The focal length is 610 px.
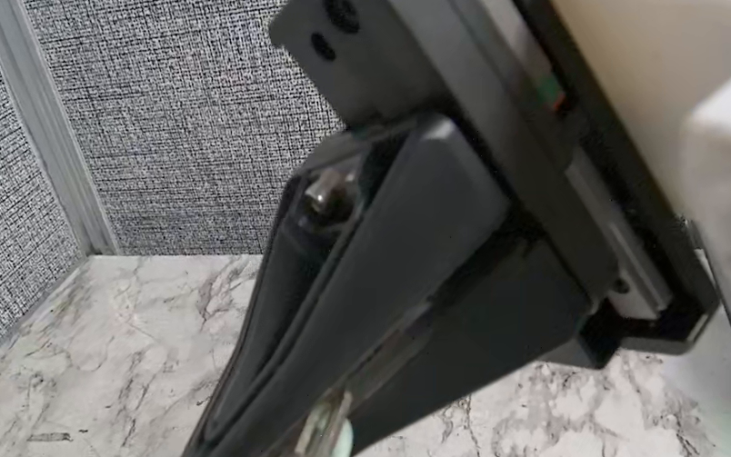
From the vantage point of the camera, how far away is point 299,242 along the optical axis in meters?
0.143

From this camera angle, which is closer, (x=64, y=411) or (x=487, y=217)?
(x=487, y=217)

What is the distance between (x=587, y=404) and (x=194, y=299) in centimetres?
40.7

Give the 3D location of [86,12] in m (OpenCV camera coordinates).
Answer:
(-0.314, -0.220, 0.705)

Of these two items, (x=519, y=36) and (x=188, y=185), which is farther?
(x=188, y=185)

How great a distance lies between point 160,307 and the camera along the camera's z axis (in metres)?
0.649

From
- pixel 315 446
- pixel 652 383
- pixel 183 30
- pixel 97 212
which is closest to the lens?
pixel 315 446

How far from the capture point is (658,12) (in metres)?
0.087

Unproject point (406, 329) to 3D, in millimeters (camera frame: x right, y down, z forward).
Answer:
(7, 18, 112)

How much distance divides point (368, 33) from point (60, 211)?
2.601 ft

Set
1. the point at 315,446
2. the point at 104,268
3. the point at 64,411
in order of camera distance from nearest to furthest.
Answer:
the point at 315,446
the point at 64,411
the point at 104,268

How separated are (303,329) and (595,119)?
62mm

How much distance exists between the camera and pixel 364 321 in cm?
10.5

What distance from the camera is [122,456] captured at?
46.4 centimetres

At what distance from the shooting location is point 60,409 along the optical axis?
52.3 cm

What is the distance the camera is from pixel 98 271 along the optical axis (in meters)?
0.737

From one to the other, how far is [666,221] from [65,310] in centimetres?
68.4

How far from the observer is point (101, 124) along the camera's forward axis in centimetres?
76.6

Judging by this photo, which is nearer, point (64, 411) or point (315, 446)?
point (315, 446)

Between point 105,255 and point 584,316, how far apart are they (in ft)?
2.677

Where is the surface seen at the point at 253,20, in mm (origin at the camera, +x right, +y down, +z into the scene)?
(-121, -197, 676)

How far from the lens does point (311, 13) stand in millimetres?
122
